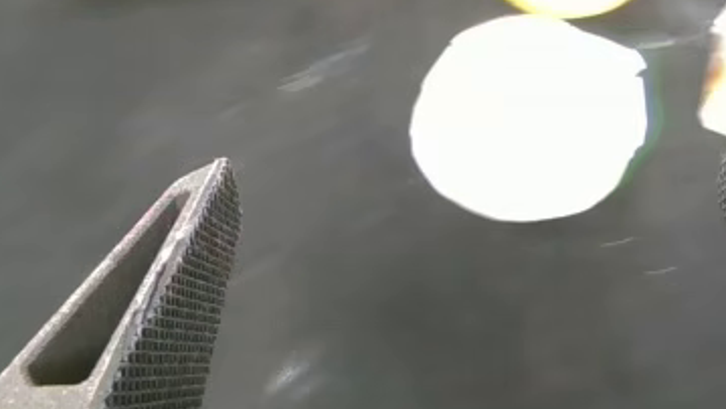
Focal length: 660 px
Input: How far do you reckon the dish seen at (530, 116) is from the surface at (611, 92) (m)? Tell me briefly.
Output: roughly 0.051 m
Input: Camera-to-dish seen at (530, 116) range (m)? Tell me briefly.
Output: Approximately 0.332 m.
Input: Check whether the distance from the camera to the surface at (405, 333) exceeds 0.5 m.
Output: nope
